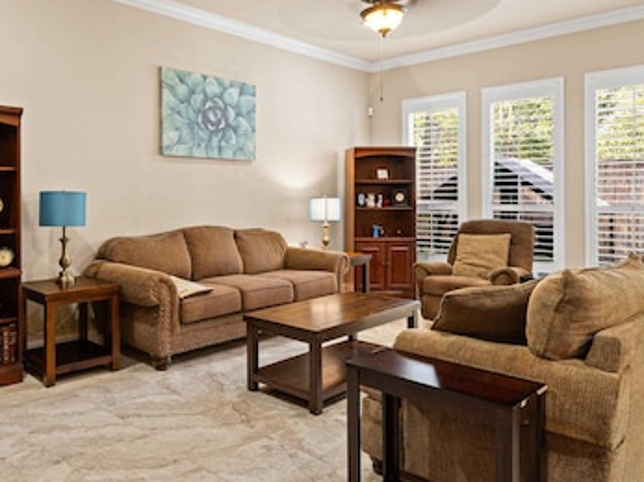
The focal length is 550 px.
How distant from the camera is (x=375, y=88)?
7.20m

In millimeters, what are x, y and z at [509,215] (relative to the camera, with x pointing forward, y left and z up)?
(6295, -1958, 293)

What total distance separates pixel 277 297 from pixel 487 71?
3643mm

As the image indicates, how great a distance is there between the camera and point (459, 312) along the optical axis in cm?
237

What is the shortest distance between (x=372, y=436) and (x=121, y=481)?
111cm

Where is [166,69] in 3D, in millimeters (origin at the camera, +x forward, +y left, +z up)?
(4686, 1410, 1548)

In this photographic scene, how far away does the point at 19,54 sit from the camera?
365 centimetres

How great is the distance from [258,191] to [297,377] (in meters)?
2.71

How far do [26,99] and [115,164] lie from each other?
895 mm

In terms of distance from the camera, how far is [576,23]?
570 cm

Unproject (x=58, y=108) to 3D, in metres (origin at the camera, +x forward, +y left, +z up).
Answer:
(3.92, 2.04, 1.02)

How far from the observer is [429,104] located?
22.2ft

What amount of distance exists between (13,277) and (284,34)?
149 inches

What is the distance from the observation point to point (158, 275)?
373 cm

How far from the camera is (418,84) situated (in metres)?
6.83

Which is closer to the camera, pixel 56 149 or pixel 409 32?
pixel 56 149

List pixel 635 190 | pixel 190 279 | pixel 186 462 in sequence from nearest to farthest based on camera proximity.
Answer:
pixel 186 462, pixel 190 279, pixel 635 190

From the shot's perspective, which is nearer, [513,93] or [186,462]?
[186,462]

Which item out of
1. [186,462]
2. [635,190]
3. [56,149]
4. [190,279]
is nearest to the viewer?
[186,462]

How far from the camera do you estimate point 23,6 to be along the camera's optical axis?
365 centimetres

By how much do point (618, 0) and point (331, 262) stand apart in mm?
3450

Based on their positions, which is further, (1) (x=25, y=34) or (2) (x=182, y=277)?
(2) (x=182, y=277)

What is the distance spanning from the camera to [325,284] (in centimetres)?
509
